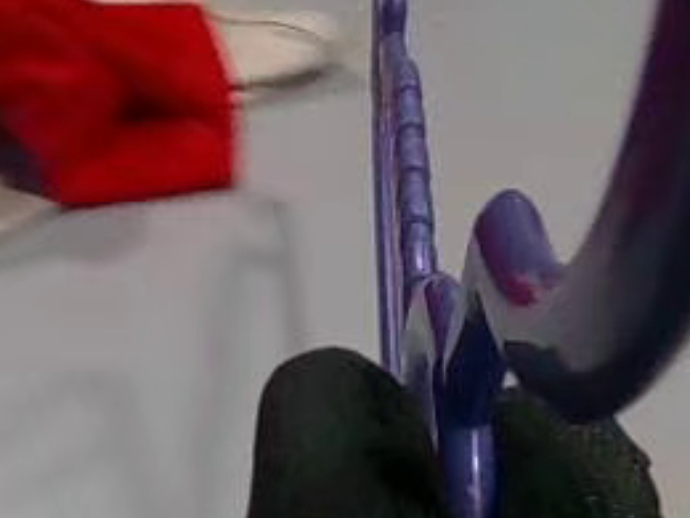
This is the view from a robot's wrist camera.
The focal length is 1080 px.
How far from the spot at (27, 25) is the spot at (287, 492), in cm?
27.3
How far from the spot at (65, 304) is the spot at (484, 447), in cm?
23.6
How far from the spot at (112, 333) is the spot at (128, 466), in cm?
5.2
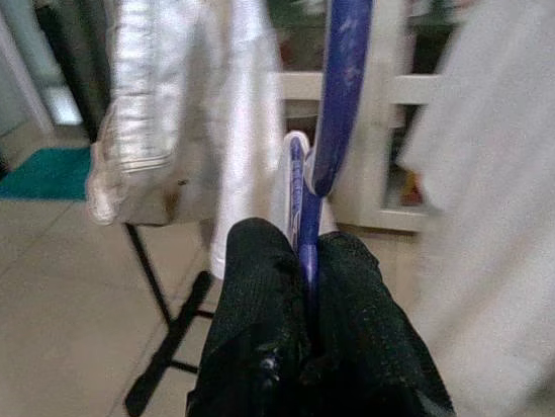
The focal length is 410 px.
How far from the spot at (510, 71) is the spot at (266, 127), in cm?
26.2
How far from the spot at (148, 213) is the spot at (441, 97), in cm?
36.6
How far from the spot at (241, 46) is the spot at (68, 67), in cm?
39.8
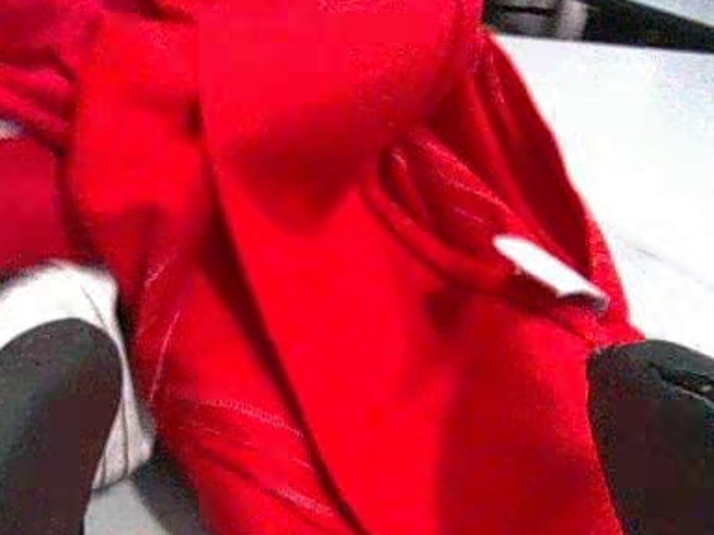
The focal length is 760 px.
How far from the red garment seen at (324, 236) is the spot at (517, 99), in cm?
8.5
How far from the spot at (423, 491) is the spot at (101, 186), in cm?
9.7
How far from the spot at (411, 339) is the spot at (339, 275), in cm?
2.6
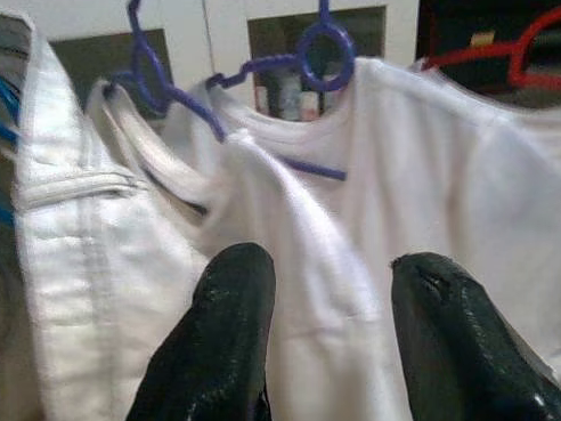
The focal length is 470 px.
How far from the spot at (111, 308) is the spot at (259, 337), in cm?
15.6
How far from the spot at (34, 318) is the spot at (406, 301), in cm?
16.9
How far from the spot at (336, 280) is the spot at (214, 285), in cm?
13.3
